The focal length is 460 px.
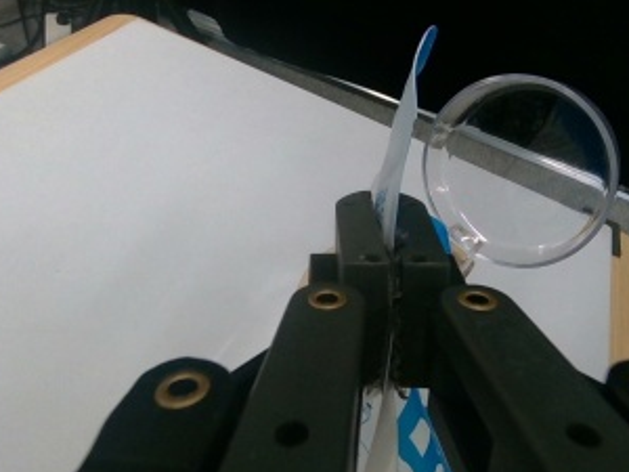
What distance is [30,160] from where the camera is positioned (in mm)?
340

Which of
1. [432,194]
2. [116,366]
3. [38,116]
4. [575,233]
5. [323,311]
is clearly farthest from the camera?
[38,116]

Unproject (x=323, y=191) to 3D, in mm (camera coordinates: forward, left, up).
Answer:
(365, -8, 35)

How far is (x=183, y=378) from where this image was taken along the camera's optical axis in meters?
0.064

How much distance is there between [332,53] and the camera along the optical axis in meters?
1.387

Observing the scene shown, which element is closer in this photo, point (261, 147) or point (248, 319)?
point (248, 319)

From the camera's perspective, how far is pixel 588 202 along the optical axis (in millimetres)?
170

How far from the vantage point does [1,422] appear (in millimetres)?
233

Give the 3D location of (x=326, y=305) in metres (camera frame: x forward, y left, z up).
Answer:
(0.076, -0.002, -0.012)

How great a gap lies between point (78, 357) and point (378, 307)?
228mm

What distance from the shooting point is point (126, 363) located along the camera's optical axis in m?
0.259

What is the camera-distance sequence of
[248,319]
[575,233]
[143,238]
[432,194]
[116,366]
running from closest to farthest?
[575,233], [432,194], [116,366], [248,319], [143,238]

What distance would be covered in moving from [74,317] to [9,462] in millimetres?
77

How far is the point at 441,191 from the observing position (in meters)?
0.204

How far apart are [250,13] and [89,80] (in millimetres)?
1132

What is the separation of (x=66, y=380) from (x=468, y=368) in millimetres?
247

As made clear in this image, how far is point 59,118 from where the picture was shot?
14.66 inches

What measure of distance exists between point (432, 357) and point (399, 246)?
0.078ft

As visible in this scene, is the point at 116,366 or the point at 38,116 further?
the point at 38,116

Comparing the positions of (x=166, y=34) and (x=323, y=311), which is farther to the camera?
(x=166, y=34)

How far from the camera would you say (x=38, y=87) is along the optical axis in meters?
0.392

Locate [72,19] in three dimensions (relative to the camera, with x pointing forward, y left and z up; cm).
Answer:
(161.3, 82.4, 73.8)

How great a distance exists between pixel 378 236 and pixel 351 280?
0.015 metres
